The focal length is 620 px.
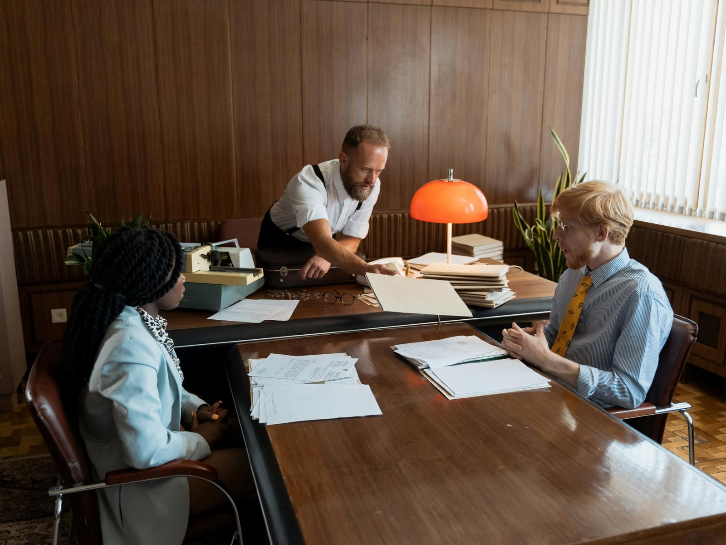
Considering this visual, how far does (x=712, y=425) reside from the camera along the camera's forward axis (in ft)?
10.7

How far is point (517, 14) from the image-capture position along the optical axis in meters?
4.61

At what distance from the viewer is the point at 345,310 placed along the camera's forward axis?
2422 mm

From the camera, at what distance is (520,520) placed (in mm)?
1157

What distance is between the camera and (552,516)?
117 centimetres

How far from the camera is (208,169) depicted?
417 cm

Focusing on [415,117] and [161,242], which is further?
[415,117]

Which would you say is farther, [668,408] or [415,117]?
[415,117]

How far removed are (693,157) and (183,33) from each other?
11.1 feet

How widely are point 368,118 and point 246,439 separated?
329 cm

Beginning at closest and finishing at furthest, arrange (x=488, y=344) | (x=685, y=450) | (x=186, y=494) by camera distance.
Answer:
(x=186, y=494), (x=488, y=344), (x=685, y=450)

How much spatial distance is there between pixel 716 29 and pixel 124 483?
162 inches

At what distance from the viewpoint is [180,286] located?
69.1 inches

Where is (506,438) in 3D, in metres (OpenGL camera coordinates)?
(0.34, -0.40, -1.48)

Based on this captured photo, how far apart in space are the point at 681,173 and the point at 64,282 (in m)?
4.15

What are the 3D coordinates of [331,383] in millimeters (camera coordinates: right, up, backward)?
(-92, -319, -1795)

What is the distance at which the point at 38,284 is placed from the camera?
402cm

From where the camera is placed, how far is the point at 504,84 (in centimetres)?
470

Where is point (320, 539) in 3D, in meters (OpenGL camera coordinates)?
(-0.08, -0.48, -1.11)

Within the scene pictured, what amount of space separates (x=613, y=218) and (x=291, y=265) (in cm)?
136

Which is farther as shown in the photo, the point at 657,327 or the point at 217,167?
the point at 217,167

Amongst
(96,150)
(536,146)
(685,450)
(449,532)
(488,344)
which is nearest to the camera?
(449,532)

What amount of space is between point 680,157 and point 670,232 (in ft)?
2.02
